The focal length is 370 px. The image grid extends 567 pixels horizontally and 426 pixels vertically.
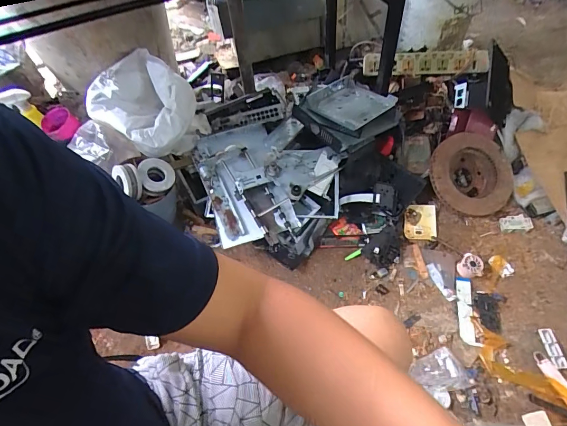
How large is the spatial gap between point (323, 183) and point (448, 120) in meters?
0.46

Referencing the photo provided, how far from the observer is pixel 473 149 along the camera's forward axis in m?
1.08

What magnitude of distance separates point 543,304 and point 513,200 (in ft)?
1.00

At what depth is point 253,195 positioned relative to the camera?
103.9cm

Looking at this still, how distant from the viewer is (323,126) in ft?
3.52

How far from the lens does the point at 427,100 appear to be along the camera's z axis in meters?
1.20

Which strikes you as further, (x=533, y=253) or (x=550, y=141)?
(x=550, y=141)

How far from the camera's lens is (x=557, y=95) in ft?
4.26

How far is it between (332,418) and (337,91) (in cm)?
105.5

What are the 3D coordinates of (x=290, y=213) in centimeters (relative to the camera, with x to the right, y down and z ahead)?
(1.8, 0.2, 98.6)

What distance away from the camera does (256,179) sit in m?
1.01

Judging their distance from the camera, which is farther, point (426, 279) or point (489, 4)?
point (489, 4)

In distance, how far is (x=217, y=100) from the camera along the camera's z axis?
4.950 ft

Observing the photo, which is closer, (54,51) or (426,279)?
(426,279)

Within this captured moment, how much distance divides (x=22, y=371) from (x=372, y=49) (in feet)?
4.86

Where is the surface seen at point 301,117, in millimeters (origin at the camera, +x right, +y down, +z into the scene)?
(53, -279, 1069)

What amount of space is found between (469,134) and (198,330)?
104.8 centimetres

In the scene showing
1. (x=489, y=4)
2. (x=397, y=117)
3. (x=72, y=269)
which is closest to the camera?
(x=72, y=269)

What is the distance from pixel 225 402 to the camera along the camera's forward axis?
16.08 inches

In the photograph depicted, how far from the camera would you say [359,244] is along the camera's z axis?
104.3 centimetres

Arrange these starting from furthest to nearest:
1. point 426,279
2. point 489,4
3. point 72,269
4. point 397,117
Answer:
point 489,4
point 397,117
point 426,279
point 72,269

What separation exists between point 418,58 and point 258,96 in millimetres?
549

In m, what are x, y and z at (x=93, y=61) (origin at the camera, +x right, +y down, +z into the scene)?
(-0.568, -0.453, 1.091)
